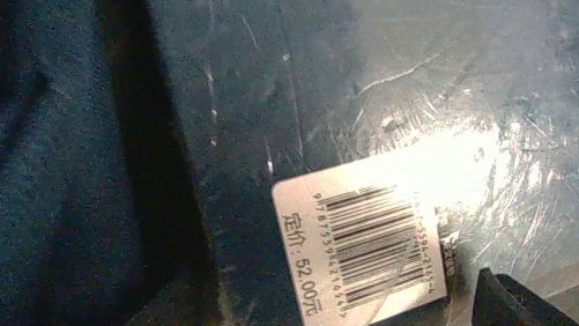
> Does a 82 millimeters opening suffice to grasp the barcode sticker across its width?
Yes
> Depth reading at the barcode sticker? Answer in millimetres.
Somewhere near 93 millimeters.
